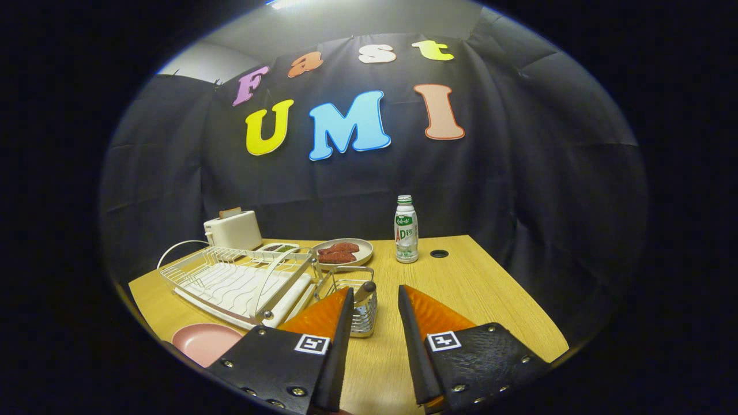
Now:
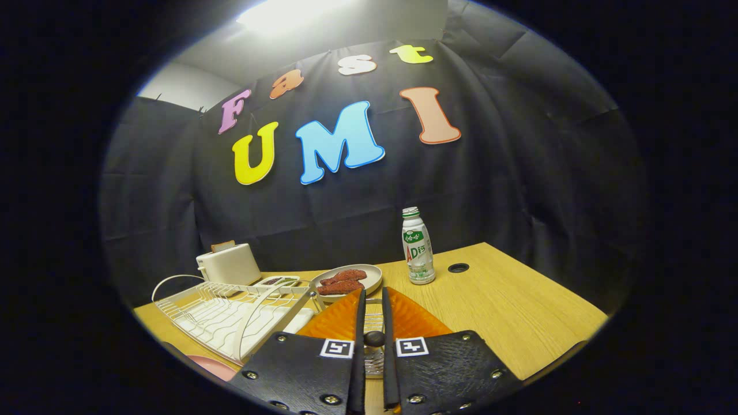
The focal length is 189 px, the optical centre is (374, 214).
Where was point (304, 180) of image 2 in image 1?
[313, 156]
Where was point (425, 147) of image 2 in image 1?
[429, 141]
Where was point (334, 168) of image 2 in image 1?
[342, 149]
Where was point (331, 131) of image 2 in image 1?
[343, 115]
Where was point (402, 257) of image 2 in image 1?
[392, 237]
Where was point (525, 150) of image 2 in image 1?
[523, 158]
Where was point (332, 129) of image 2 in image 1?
[345, 113]
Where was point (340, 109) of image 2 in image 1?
[355, 95]
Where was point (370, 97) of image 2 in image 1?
[385, 87]
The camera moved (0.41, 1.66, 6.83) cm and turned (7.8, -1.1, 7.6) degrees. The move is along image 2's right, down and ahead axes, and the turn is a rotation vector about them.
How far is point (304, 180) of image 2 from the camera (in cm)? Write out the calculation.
Same point in image 1: (313, 156)
Lens distortion: too large to triangulate
Depth ≈ 67.3 cm
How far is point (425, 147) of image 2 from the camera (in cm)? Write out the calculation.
Same point in image 1: (429, 141)
Lens distortion: too large to triangulate
Depth ≈ 58.2 cm
